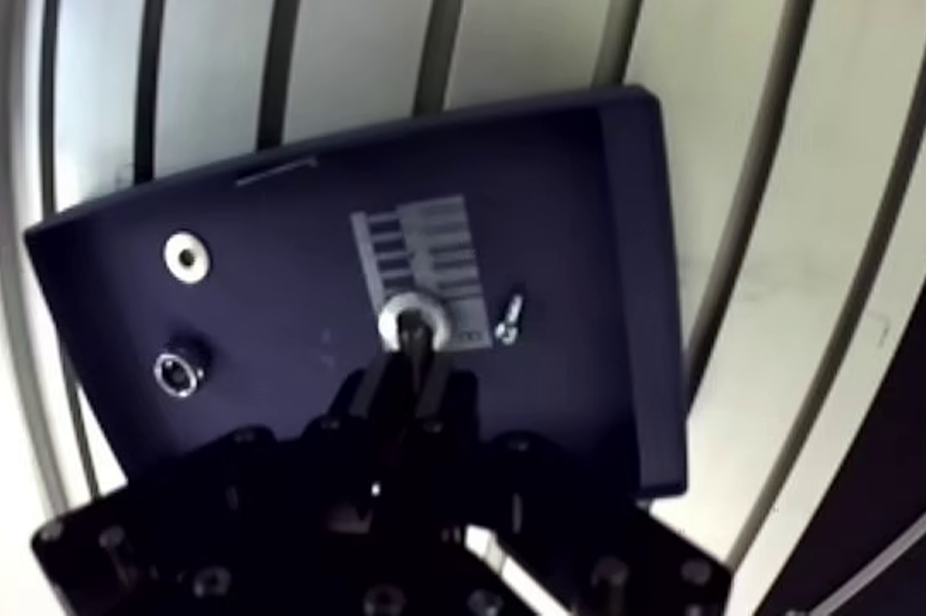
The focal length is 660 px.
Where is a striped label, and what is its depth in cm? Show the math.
Location: (413, 236)
Opposite edges: (368, 290), (476, 269)
Size in pixels = √((476 − 368)² + (290 − 269)²) = 110 px
Real size ≈ 3.5 cm
Distance from the camera = focal length × real size ÷ size in pixels = 660 × 3.5 ÷ 110 = 21.0 cm
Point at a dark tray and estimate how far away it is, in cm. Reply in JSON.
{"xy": [548, 163], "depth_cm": 18.5}
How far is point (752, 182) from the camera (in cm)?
19.6
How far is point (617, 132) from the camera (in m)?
0.157
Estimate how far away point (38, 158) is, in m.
0.194
